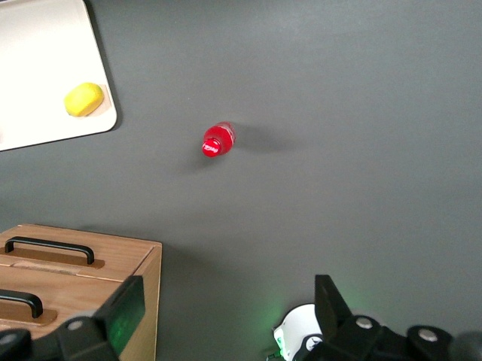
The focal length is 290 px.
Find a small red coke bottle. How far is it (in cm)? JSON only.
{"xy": [218, 139], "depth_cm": 47.0}
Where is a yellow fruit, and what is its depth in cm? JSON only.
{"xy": [84, 100], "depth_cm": 54.8}
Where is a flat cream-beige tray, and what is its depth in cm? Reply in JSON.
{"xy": [44, 90], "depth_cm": 58.1}
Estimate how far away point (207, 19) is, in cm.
54.4
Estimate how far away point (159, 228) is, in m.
0.659
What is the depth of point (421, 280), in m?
0.688
